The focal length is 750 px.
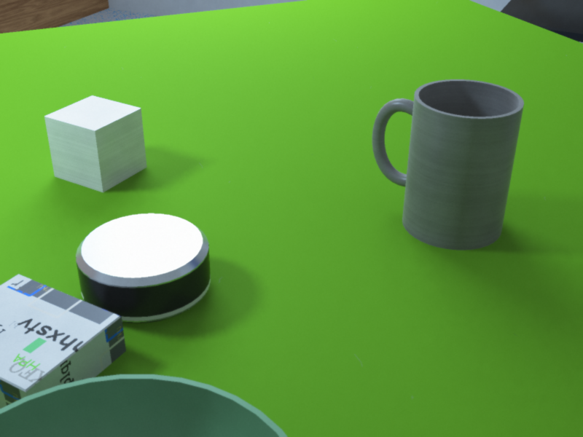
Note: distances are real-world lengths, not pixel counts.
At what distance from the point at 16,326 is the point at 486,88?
1.190 feet

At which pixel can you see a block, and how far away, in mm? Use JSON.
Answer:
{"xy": [96, 143], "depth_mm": 596}

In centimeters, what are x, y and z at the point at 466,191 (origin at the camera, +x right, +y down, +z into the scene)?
(12.2, -1.9, 52.3)

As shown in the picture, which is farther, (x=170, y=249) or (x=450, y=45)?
(x=450, y=45)

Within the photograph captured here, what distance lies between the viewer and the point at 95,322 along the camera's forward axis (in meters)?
0.427

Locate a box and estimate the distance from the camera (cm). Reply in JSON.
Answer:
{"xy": [51, 339], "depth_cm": 41.4}

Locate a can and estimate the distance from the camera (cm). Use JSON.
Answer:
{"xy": [144, 267], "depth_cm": 46.1}

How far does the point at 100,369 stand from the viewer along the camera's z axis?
0.428 meters

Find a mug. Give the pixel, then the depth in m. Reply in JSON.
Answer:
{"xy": [455, 160], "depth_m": 0.513}

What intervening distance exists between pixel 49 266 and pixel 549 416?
33.8 cm

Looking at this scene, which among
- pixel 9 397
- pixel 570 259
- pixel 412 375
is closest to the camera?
pixel 9 397

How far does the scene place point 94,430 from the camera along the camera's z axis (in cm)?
35.2

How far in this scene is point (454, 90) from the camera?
561 mm

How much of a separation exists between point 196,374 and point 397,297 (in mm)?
146

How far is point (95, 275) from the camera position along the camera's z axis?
0.457 meters

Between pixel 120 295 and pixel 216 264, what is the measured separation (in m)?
0.090

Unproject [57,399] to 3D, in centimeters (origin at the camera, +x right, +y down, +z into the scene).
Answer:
(-10.7, 8.3, 34.4)

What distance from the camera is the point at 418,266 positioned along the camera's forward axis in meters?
0.527

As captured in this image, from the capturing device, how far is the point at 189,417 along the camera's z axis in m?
0.350

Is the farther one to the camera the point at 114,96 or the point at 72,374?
the point at 114,96

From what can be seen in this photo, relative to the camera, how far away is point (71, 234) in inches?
22.06
